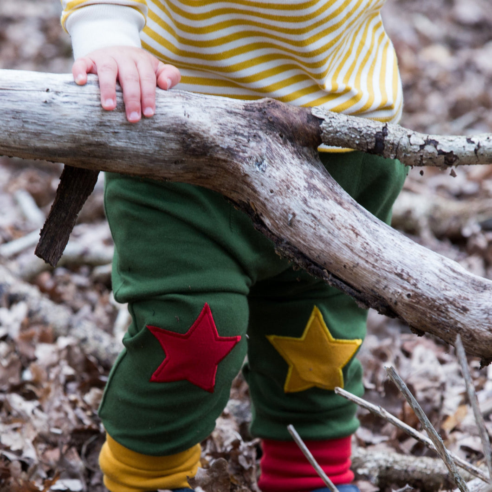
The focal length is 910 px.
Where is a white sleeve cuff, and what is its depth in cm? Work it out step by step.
Pixel: (104, 28)
Endpoints: (68, 33), (144, 22)
Apparent size = √((144 - 68)² + (33 - 22)²) = 77 px
Real size ≈ 6.1 cm
Depth = focal length · real size / apparent size = 910 · 6.1 / 77 = 72.1 cm
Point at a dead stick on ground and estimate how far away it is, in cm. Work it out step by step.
Pixel: (410, 431)
Endpoints: (337, 387), (488, 478)
Apparent size = √((488 - 337)² + (478 - 387)²) = 176 px
Real size ≈ 12.7 cm
Depth = focal length · real size / apparent size = 910 · 12.7 / 176 = 65.7 cm
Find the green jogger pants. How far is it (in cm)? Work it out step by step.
Pixel: (227, 317)
Endpoints: (114, 437), (377, 157)
Apparent size = √((377 - 114)² + (437 - 157)²) = 384 px
Real size ≈ 33.4 cm
Depth = focal length · real size / apparent size = 910 · 33.4 / 384 = 79.2 cm
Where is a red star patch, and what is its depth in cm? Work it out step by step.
Pixel: (192, 352)
Endpoints: (151, 380), (239, 336)
Apparent size = √((239 - 151)² + (380 - 336)²) = 98 px
Real size ≈ 8.3 cm
Depth = focal length · real size / apparent size = 910 · 8.3 / 98 = 77.1 cm
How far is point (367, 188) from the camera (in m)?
0.851
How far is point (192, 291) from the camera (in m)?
0.754
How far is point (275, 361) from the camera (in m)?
0.891
